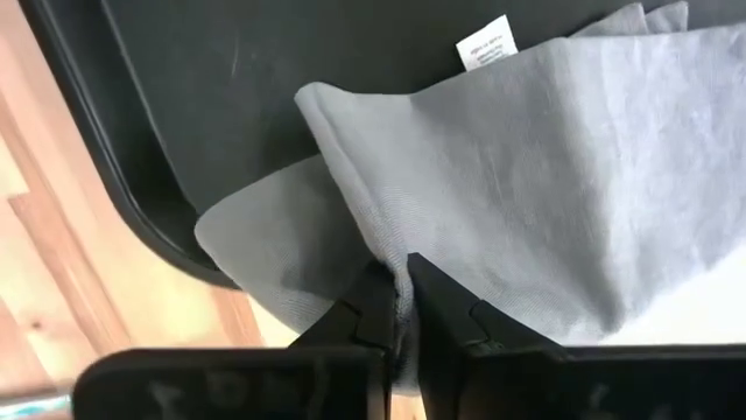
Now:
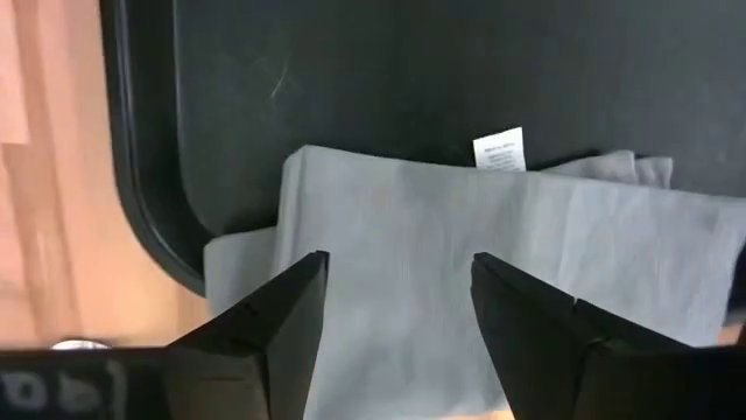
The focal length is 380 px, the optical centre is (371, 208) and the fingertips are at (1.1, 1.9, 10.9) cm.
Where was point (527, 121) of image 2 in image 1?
[510, 9]
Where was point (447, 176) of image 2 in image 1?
[455, 88]
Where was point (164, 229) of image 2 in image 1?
[172, 232]
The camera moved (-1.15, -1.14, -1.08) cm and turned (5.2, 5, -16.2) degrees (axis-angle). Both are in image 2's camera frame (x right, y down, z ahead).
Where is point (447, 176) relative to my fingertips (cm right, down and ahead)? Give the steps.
Match in image 1: (455, 88)
Lens distortion: small
Without the rotation = (455, 88) rotated by (-5.2, -5, 16.2) degrees = (444, 149)
Parallax in y = 149 − 176 = -27 px
Pixels from centre = 149 − 208 = -59 px
Depth = (focal length × move down − pixels from centre × move ahead) ÷ parallax = (380 × (-1.14) − (-59) × (-1.08)) ÷ (-27) = (-433.2 − 63.72) ÷ (-27) = -496.92 ÷ (-27) = 18.4 cm
Right of the camera = (x − centre x) × depth ÷ focal length = (447 − 371) × 18.4 ÷ 380 = 3.7 cm
Down from the camera = (y − centre y) × depth ÷ focal length = (176 − 208) × 18.4 ÷ 380 = -1.5 cm
From the fingertips = (right, down, depth) − fingertips = (3.7, -1.5, 18.4) − (1.1, 1.9, 10.9) = (2.6, -3.4, 7.5) cm
Between the fingers? no
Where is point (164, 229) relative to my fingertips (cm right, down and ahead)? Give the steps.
Match in image 1: (172, 232)
Lens distortion: small
Without the rotation = (172, 232) rotated by (-5.2, -5, 16.2) degrees = (124, 204)
Parallax in x = 124 − 164 = -40 px
Pixels from centre = 124 − 371 = -247 px
Depth = (focal length × move right − pixels from centre × move ahead) ÷ parallax = (380 × (-1.15) − (-247) × (-1.08)) ÷ (-40) = (-437 − 266.76) ÷ (-40) = -703.76 ÷ (-40) = 17.6 cm
Right of the camera = (x − centre x) × depth ÷ focal length = (164 − 371) × 17.6 ÷ 380 = -9.6 cm
Down from the camera = (y − centre y) × depth ÷ focal length = (229 − 208) × 17.6 ÷ 380 = 1.0 cm
From the fingertips = (right, down, depth) − fingertips = (-9.6, 1.0, 17.6) − (1.1, 1.9, 10.9) = (-10.7, -0.9, 6.7) cm
Between the fingers? no
